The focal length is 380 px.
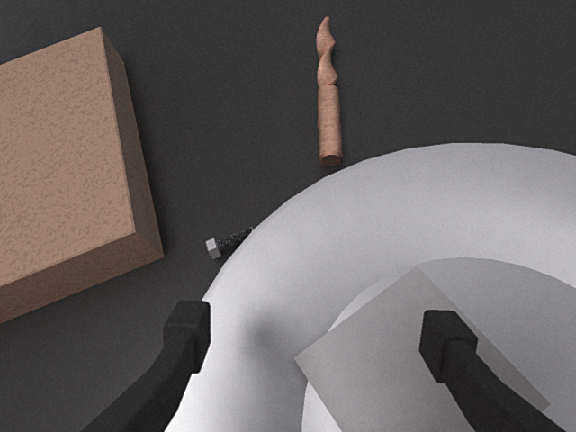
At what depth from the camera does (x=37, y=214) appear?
7.20 inches

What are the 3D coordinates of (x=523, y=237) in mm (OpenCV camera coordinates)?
(100, 9, 161)

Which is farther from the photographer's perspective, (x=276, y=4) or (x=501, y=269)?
(x=276, y=4)

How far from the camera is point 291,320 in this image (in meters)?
0.159

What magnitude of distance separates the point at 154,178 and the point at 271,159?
0.229ft

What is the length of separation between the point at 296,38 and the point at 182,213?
0.148 meters

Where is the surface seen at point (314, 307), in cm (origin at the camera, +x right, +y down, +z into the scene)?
(1.1, 3.9, 16.2)

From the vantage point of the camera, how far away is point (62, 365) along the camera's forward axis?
17.6 cm

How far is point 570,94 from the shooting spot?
20.2 cm

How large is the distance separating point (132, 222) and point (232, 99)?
0.111 meters

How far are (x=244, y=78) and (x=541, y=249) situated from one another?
19.4 cm

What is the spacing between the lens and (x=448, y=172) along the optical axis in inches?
6.79

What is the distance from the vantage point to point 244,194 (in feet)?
0.674

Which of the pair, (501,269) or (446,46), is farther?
(446,46)

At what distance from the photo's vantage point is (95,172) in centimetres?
19.0

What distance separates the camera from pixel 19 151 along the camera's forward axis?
20.7cm

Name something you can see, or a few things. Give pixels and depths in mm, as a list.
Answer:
- tile (390,367): 143 mm
- bolt (226,243): 185 mm

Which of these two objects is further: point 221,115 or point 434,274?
point 221,115
